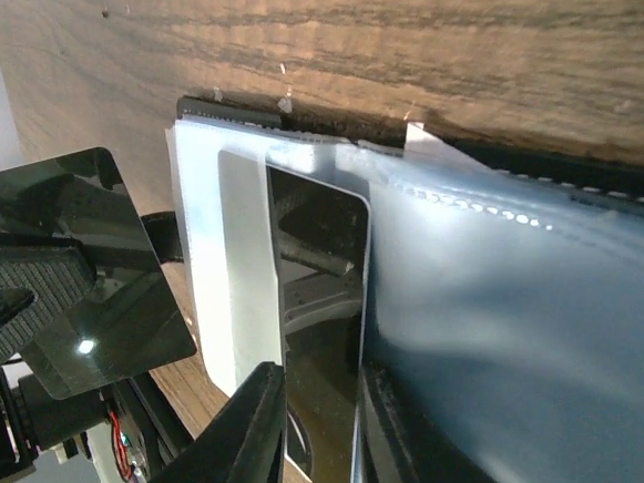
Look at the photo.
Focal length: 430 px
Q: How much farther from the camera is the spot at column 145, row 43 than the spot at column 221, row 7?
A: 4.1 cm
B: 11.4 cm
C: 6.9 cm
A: A: 4.1 cm
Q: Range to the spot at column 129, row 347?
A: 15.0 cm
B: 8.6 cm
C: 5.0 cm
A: A: 15.0 cm
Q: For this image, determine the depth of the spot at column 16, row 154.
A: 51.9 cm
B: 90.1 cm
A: A: 51.9 cm
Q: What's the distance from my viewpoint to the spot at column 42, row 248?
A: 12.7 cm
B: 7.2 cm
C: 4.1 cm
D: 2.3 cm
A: A: 12.7 cm
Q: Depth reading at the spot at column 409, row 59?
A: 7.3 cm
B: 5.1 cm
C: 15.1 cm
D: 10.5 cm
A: A: 7.3 cm
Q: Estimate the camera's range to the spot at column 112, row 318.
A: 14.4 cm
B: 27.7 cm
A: A: 14.4 cm
